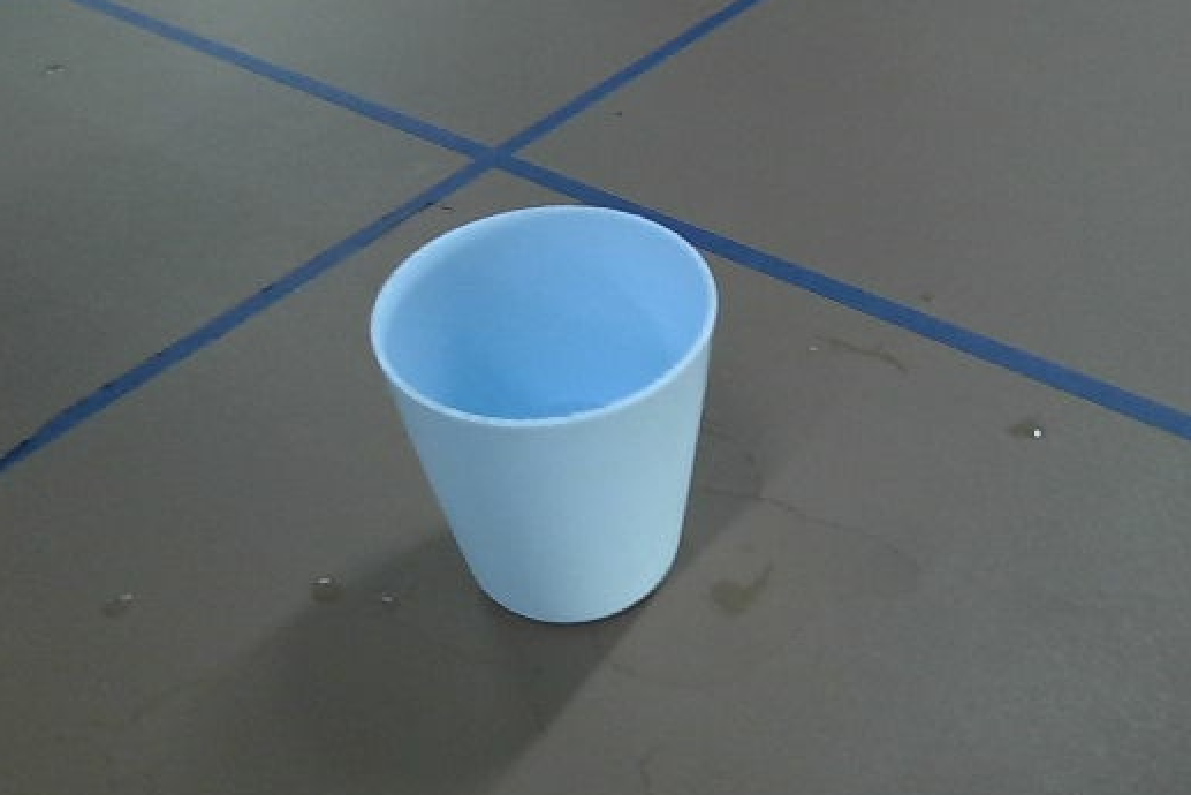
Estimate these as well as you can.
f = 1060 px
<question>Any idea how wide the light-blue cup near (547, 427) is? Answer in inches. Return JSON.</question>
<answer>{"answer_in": 3}</answer>
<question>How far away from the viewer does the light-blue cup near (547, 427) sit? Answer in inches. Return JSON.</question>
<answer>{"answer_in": 8}</answer>
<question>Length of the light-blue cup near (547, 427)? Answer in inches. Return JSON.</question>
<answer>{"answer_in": 4}</answer>
